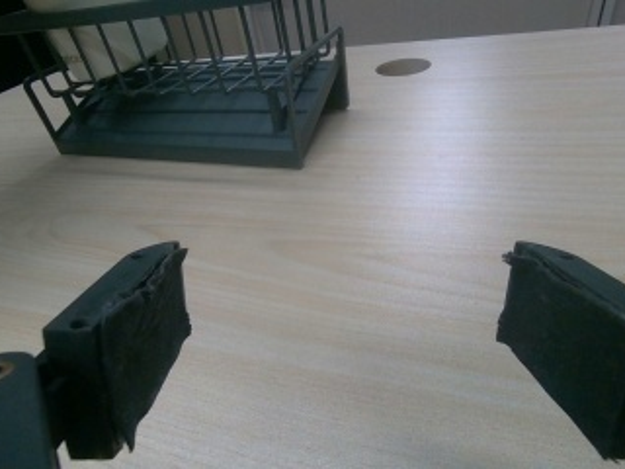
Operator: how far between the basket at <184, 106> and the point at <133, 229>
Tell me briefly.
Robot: Around 11.7 centimetres.
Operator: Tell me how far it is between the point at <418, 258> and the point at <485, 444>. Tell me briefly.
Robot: Roughly 8.3 centimetres in a straight line.
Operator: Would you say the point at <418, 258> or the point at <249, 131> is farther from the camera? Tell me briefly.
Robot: The point at <249, 131>, it's more distant.
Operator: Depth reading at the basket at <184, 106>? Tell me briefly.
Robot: Close to 31.3 centimetres.
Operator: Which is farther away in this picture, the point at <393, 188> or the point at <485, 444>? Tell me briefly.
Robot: I think the point at <393, 188>.
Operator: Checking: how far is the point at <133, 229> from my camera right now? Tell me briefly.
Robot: I'd say 24.1 centimetres.
